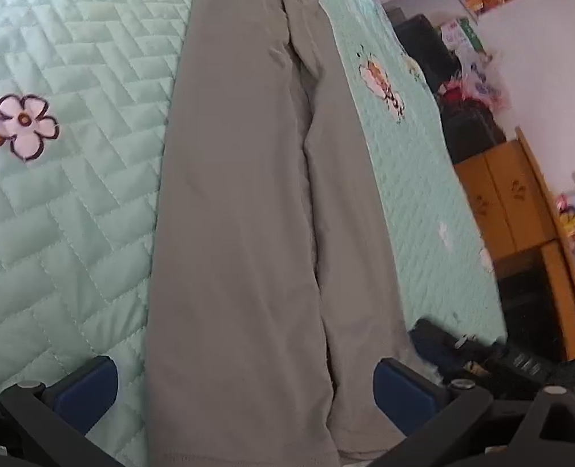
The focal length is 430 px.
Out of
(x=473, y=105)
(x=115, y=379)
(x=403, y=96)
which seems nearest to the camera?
(x=115, y=379)

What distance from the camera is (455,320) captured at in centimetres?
48.0

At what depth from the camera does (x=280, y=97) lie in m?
0.302

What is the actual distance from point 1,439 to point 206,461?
0.088 meters

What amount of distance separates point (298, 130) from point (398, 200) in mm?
204

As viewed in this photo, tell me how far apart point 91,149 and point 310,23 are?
0.366m

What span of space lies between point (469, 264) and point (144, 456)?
1.995 ft

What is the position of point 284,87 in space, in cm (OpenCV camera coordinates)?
(-0.1, -11.2, 31.4)

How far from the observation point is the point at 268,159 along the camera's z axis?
10.13 inches

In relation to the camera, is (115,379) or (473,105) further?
(473,105)

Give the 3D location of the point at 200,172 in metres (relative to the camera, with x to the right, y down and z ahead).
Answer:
(-0.043, -0.031, 0.209)

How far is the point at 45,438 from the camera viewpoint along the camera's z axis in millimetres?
65

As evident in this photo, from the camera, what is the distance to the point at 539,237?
124.9cm

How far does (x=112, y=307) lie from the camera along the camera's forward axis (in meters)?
0.146

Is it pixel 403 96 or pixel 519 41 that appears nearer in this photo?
pixel 403 96

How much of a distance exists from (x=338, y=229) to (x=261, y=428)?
0.158 m

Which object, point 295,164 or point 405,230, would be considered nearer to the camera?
point 295,164

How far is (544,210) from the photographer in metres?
1.261

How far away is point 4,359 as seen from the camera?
10.4cm

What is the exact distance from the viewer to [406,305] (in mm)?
368

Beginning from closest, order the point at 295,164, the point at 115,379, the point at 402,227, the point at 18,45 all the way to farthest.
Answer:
the point at 115,379, the point at 18,45, the point at 295,164, the point at 402,227

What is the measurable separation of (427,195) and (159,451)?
0.534 m

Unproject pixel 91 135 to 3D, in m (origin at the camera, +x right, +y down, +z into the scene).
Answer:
(-0.084, -0.044, 0.168)
